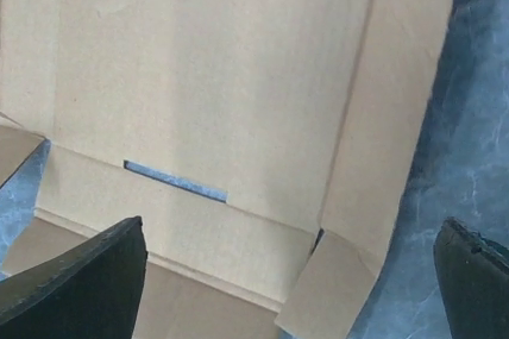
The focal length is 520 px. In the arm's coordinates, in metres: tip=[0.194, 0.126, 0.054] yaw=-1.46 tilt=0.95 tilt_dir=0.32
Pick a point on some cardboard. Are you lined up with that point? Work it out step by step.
Cardboard: at (187, 29)
Spot straight below the gripper: (323, 218)
Offset right in the picture ~ -0.053 m
Offset up in the picture ~ 0.074 m
Picture right, in the arm's axes = (cos(yaw), sin(yaw)) = (cos(-1.46), sin(-1.46)) = (0.111, -0.994)
Picture up, in the arm's axes = (-sin(yaw), cos(yaw)) = (0.994, 0.111)
Move = offset right * picture right + offset up * picture up = -0.053 * (0.111, -0.994) + 0.074 * (0.994, 0.111) = (0.068, 0.061) m
Goal = tip + move = (0.194, 0.126) + (0.068, 0.061) = (0.262, 0.187) m
Length of the move = sqrt(0.068**2 + 0.061**2) = 0.091 m
Lined up (within 0.02 m)? 0.091 >= 0.02, so no
